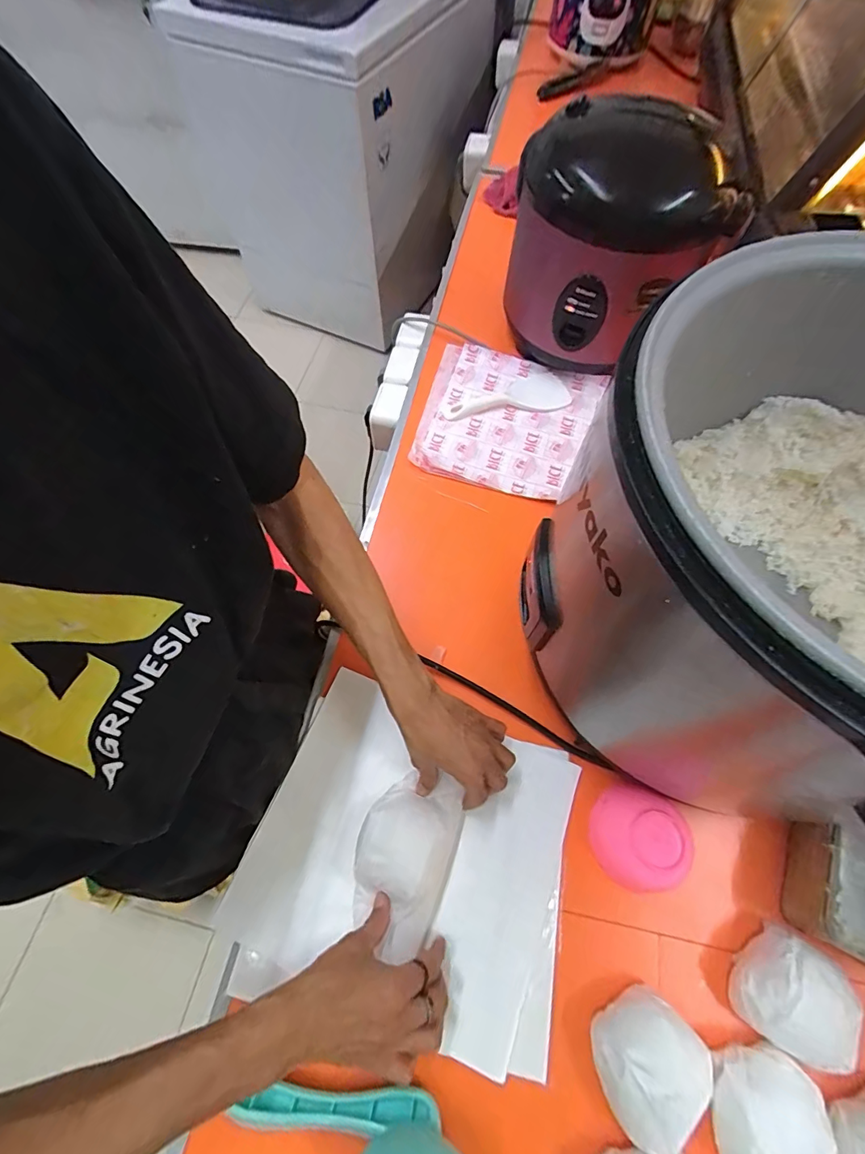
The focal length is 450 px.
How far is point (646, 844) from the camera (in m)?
0.39
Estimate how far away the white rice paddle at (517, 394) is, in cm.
67.6
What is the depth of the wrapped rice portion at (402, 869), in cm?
40.9
